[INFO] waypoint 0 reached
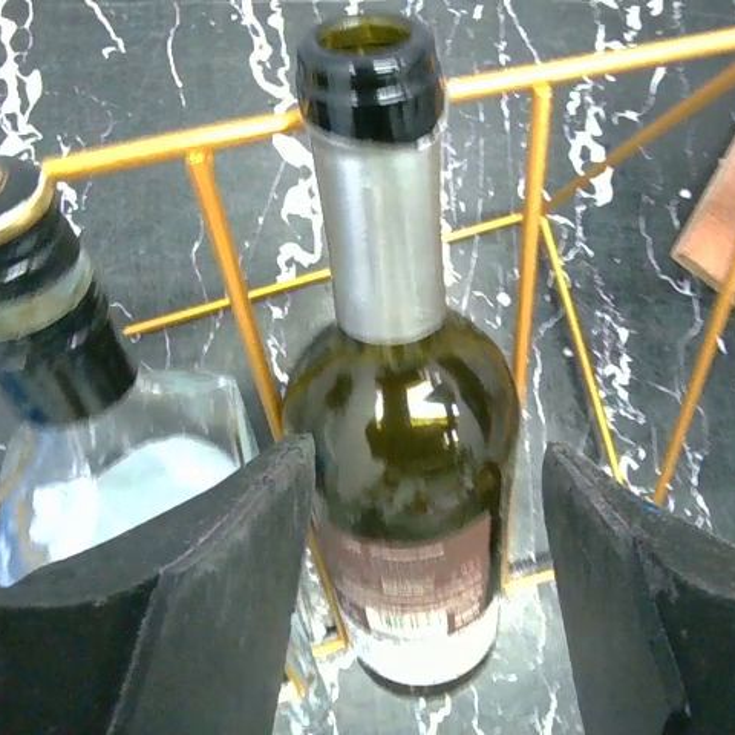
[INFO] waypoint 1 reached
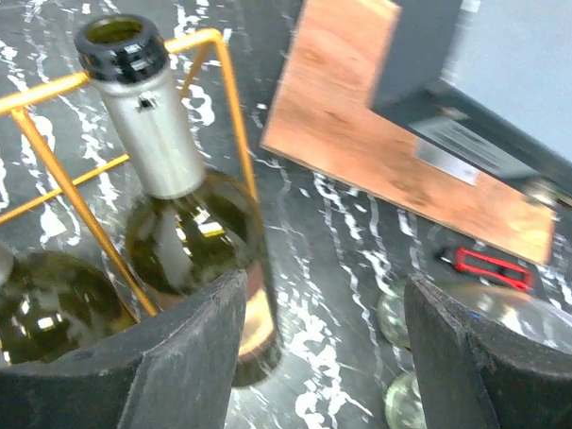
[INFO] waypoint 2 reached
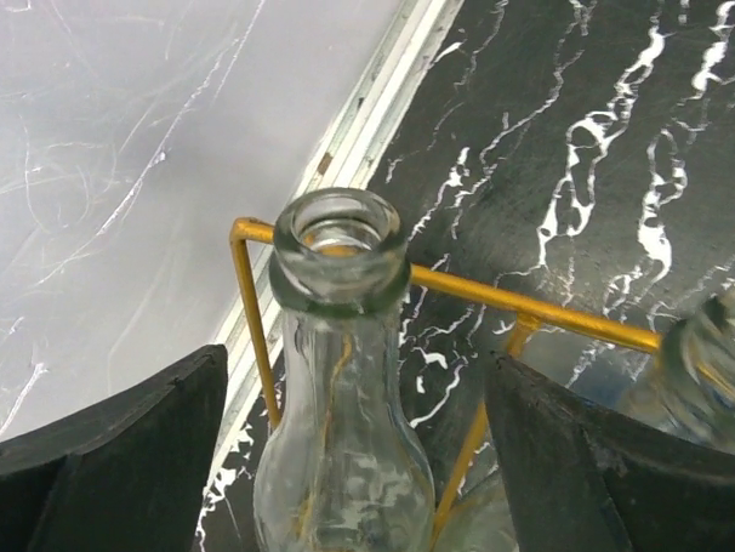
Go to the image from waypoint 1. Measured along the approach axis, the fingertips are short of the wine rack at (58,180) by 1.6 inches.
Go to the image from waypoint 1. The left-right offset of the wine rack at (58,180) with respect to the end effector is 4.3 inches left.
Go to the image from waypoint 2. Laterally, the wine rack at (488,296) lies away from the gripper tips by 1.4 inches right.
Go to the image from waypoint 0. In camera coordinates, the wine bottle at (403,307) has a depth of 6.2 inches.
